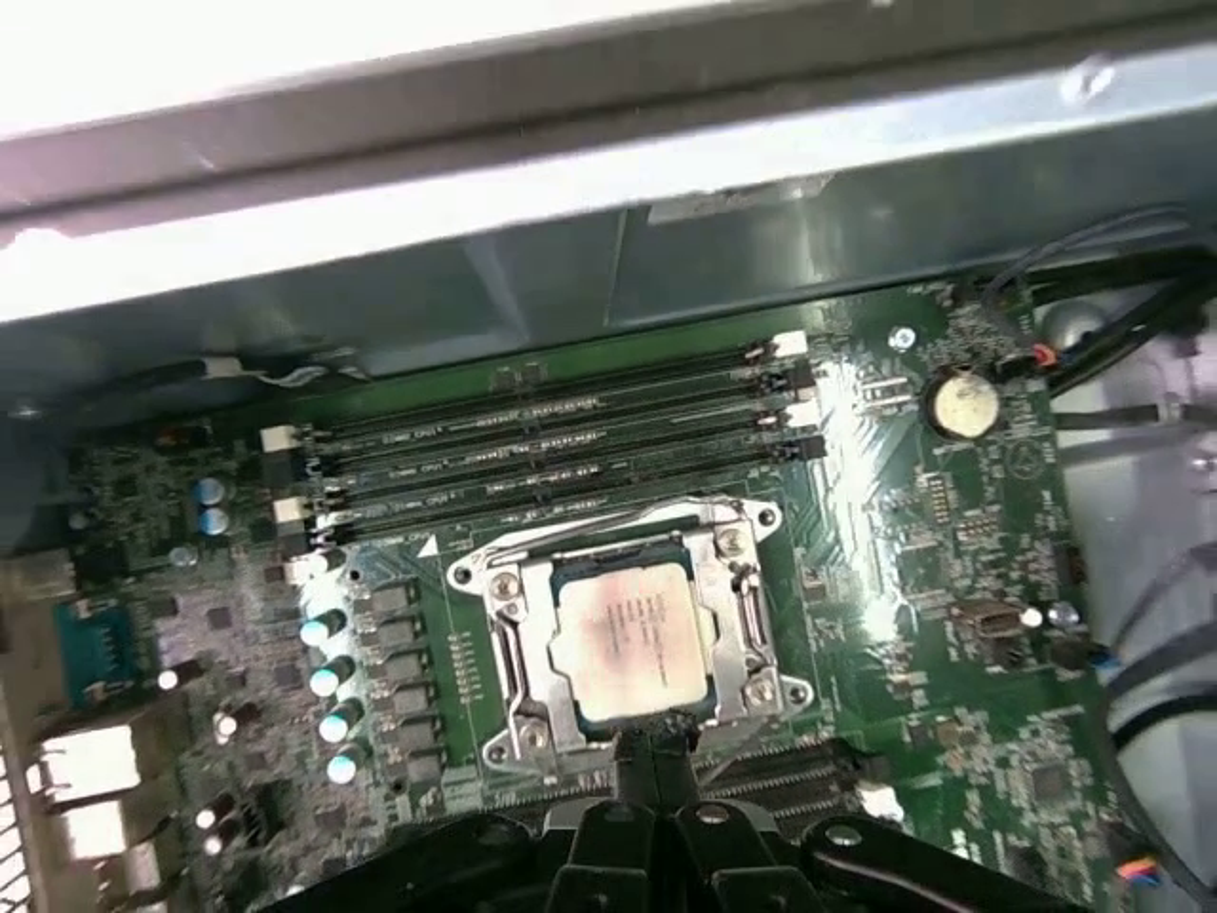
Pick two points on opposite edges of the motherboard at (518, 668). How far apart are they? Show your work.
Real size ≈ 28.3 cm
Edges: (182, 717), (1081, 588)
Apparent size = sqrt((1081 - 182)^2 + (717 - 588)^2) = 908 px
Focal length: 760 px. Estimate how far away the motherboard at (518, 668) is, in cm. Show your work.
Distance = focal length * real size / apparent size = 760 * 28.3 / 908 = 23.7 cm
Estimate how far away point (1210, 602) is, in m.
0.252
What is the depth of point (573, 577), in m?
0.226
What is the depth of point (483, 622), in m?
0.231
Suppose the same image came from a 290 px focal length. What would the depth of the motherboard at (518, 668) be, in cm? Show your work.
Distance = focal length * real size / apparent size = 290 * 28.3 / 908 = 9.0 cm
